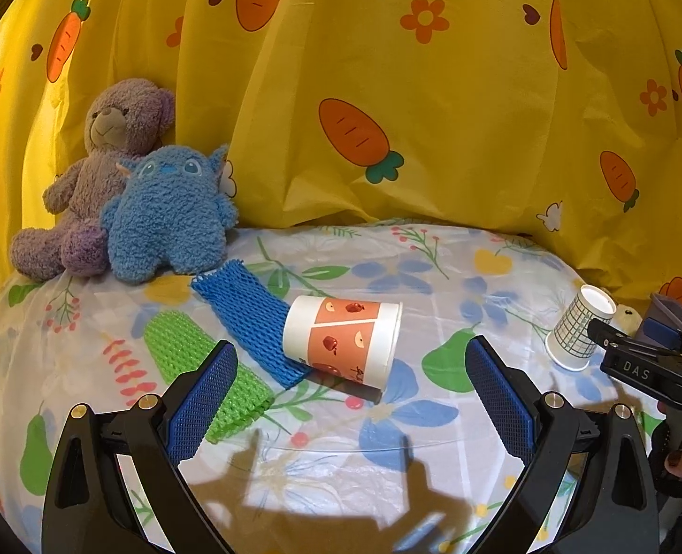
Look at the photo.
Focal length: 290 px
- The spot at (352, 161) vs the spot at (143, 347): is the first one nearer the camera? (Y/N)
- N
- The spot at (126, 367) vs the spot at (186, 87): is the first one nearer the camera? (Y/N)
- Y
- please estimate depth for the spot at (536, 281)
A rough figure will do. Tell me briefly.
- The depth is 34 cm.
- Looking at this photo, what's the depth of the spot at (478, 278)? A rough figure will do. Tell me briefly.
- About 36 cm from the camera.
